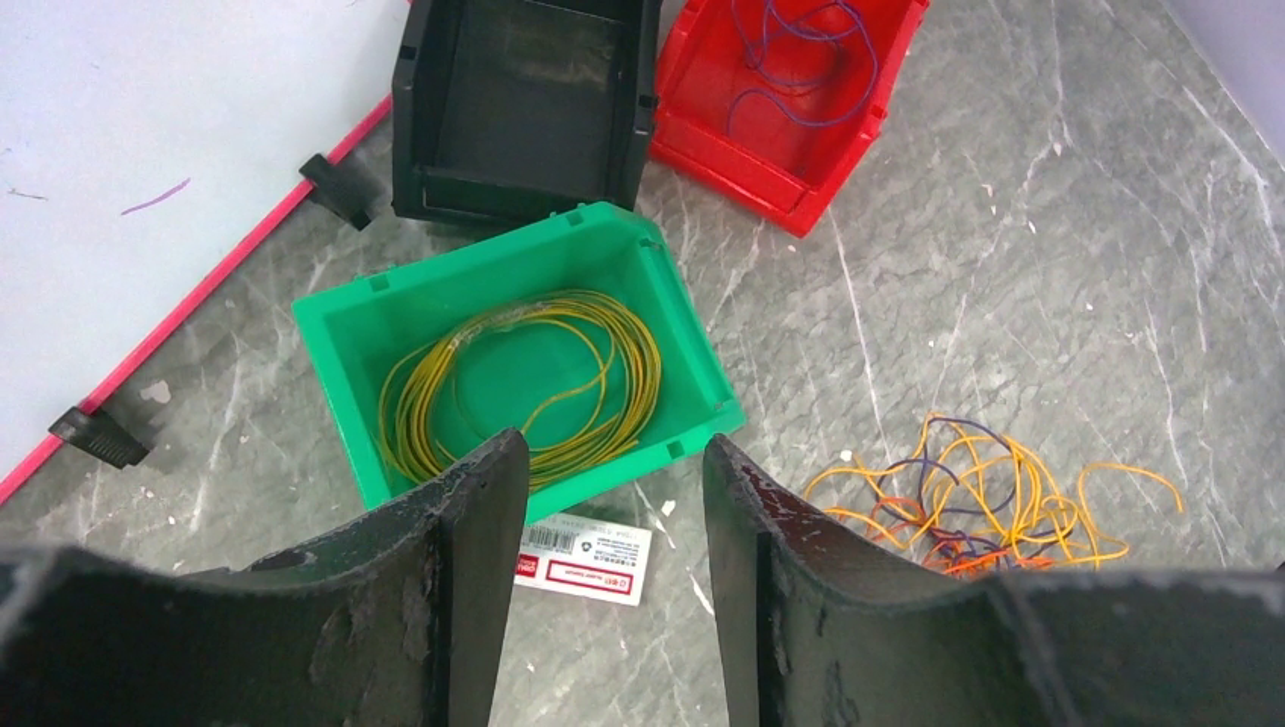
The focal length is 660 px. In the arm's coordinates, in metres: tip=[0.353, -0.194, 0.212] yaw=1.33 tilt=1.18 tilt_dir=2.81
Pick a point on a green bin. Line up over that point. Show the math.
Green bin: pixel (341, 356)
Going straight down, the gripper lands at: (560, 493)
Offset right in the picture: about -0.091 m
Offset up in the picture: about 0.052 m
Picture right, in the arm's axes = (cos(yaw), sin(yaw)) = (cos(1.33), sin(1.33)) = (0.238, 0.971)
Picture up, in the arm's axes = (-sin(yaw), cos(yaw)) = (-0.971, 0.238)
Move = offset right * picture right + offset up * picture up = -0.091 * (0.238, 0.971) + 0.052 * (-0.971, 0.238) = (-0.072, -0.076) m
New position = tip + move = (0.353, -0.194) + (-0.072, -0.076) = (0.281, -0.270) m
Length of the move = sqrt((-0.072)^2 + (-0.076)^2) = 0.105 m
Lined up to begin with (within 0.02 m)? 0.105 >= 0.02, so no
